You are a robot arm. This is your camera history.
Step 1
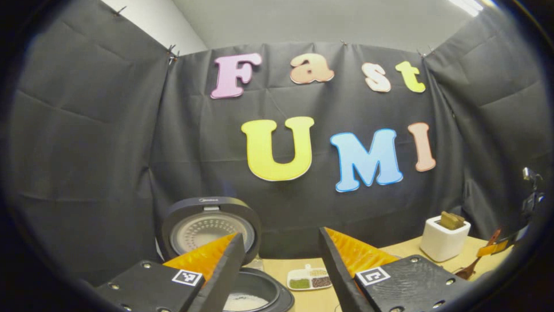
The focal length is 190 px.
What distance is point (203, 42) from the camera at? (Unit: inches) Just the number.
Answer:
90.0
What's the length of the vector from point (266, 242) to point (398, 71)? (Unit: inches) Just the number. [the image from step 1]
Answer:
55.0
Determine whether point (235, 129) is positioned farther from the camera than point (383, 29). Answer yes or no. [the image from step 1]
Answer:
No
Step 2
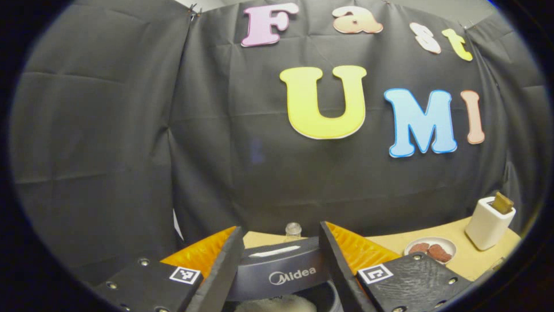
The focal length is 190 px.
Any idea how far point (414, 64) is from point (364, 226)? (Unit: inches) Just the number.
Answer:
32.4
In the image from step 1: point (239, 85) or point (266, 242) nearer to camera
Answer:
point (266, 242)
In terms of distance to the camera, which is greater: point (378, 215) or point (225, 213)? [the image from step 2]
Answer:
point (225, 213)
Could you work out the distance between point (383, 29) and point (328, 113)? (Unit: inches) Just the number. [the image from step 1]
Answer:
86.8
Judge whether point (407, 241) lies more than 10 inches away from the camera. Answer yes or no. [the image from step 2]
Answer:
Yes
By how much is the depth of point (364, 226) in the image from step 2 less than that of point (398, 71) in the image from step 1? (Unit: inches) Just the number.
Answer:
10.5
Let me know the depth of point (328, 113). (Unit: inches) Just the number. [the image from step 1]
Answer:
34.0
